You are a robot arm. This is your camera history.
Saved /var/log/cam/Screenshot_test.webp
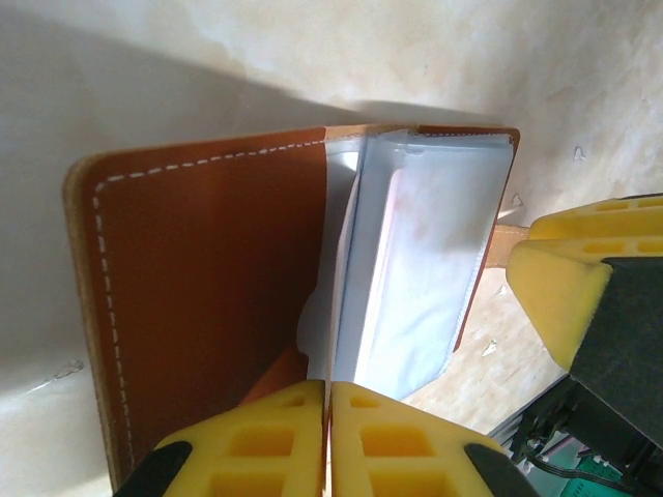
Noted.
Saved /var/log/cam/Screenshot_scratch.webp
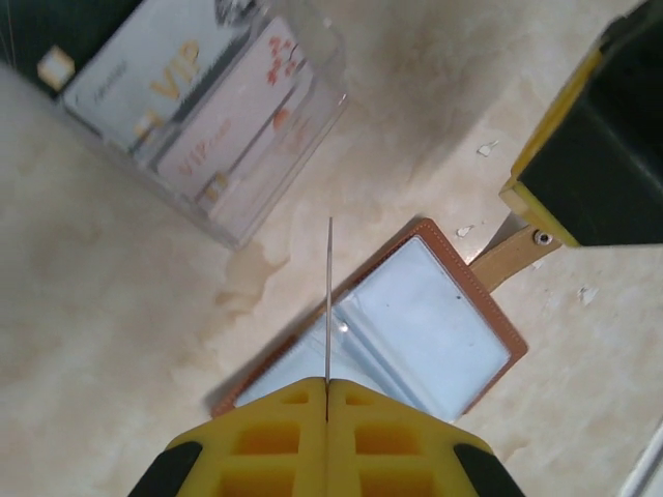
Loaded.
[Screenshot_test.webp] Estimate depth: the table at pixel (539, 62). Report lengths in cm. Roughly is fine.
around 15 cm
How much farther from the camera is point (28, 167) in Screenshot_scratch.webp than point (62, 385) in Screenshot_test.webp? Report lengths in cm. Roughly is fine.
10 cm
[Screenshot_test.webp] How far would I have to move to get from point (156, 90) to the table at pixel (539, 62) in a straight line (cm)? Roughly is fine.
around 14 cm
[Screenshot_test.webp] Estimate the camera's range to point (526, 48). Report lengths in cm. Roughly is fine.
around 14 cm
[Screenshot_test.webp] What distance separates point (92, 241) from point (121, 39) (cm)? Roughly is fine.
around 4 cm
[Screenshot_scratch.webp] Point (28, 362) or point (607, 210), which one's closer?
point (607, 210)
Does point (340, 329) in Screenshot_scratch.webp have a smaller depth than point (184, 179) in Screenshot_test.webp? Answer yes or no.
no
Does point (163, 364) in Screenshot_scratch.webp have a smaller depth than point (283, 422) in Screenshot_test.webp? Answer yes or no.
no
